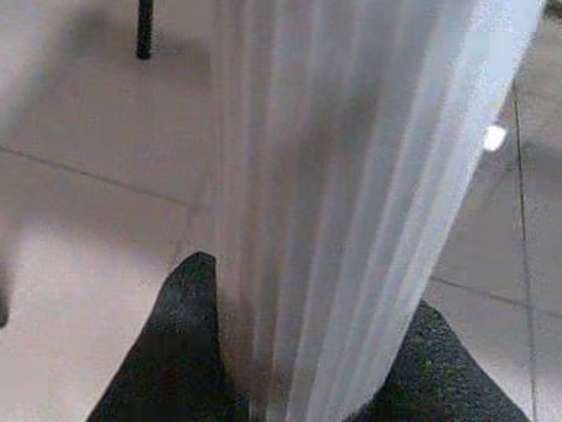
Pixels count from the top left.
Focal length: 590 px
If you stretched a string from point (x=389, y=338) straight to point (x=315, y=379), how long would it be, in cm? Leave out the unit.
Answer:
0.9
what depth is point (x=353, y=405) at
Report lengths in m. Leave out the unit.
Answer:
0.067
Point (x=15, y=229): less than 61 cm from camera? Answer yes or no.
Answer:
no
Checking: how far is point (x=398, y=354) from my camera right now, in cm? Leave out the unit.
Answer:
6.9
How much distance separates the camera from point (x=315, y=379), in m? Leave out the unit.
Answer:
0.061
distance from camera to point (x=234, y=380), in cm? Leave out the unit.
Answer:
6.7
